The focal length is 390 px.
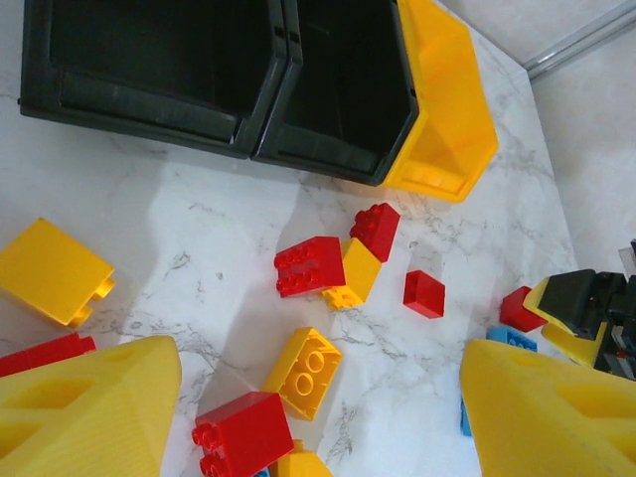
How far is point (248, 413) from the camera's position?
20.3cm

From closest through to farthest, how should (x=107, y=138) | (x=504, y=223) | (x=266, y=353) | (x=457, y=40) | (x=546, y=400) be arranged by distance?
(x=546, y=400) < (x=107, y=138) < (x=266, y=353) < (x=457, y=40) < (x=504, y=223)

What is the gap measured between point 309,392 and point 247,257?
9.5 cm

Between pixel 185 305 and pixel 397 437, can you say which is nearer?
pixel 185 305

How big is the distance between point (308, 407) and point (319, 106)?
0.243 metres

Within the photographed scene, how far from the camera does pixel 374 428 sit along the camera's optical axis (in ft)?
0.946

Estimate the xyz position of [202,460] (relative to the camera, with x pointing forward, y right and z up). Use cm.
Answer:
(20.3, -6.0, -11.8)

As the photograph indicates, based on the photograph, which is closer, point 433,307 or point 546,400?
point 546,400

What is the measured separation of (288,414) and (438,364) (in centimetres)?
16.5

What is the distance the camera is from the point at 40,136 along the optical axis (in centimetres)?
20.6

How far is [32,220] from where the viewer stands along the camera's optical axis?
19.4cm

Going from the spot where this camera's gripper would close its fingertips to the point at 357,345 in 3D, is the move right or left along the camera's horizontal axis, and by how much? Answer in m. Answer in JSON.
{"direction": "right", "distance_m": 0.030}

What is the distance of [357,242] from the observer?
0.285m

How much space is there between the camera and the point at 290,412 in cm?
23.6

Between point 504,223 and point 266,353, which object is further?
point 504,223

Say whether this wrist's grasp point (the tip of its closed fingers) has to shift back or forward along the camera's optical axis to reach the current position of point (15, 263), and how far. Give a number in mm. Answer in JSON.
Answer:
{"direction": "forward", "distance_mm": 65}

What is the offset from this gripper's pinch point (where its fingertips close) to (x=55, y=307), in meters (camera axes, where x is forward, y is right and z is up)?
(0.069, -0.112, 0.000)

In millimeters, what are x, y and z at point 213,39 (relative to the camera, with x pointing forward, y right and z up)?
(285, -77, 146)

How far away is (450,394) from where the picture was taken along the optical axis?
1.150ft

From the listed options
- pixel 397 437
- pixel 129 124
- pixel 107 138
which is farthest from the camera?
pixel 397 437

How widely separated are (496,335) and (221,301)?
0.299 metres

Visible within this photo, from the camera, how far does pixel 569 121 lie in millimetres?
696

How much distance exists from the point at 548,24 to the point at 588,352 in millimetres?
566

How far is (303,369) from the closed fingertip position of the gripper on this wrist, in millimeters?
158

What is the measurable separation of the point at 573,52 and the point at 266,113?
2.374 ft

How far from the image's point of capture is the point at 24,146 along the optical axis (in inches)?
7.88

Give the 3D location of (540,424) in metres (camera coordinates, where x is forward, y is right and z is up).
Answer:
(0.062, 0.036, -0.030)
